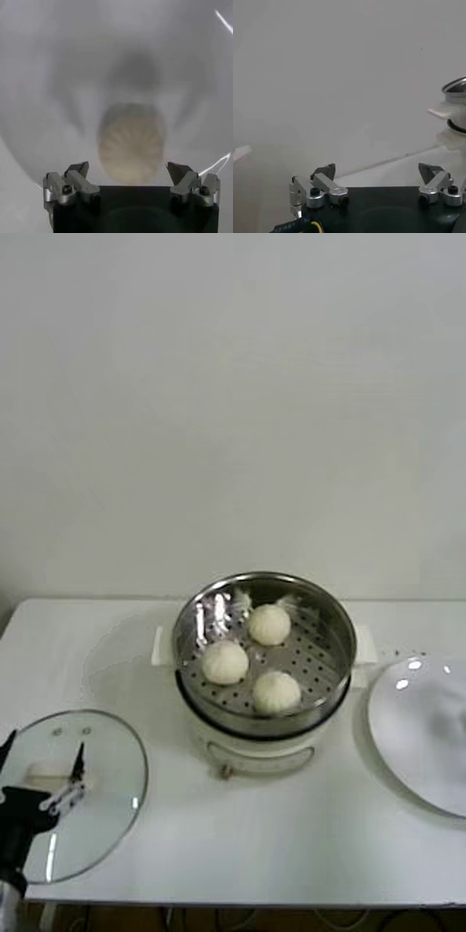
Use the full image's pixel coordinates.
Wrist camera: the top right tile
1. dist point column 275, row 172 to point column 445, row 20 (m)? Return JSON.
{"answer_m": 0.741}
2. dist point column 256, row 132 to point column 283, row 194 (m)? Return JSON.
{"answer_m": 0.236}
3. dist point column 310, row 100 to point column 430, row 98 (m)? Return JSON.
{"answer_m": 0.388}
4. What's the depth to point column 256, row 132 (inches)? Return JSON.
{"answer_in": 27.9}
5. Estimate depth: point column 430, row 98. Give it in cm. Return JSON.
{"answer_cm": 65.6}
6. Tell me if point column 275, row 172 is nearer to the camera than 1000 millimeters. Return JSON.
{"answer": true}
